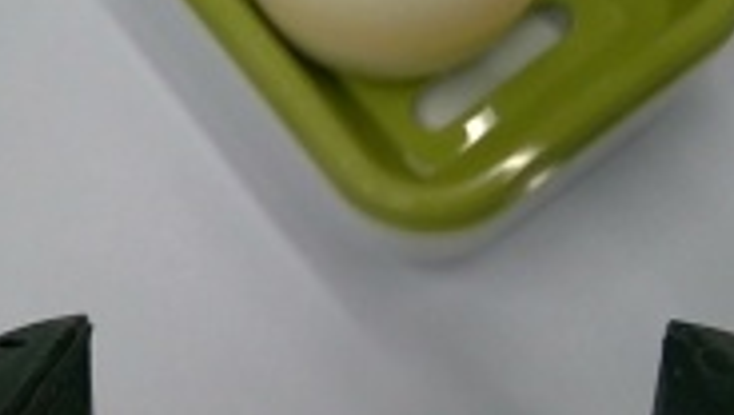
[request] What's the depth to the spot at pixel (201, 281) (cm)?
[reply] 19.3 cm
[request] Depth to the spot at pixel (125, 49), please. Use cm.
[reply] 21.1 cm
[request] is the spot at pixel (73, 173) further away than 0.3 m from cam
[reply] no
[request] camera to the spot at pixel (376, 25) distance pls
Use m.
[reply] 0.174 m
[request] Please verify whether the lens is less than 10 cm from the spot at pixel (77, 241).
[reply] no
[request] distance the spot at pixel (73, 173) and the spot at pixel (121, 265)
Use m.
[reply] 0.026 m
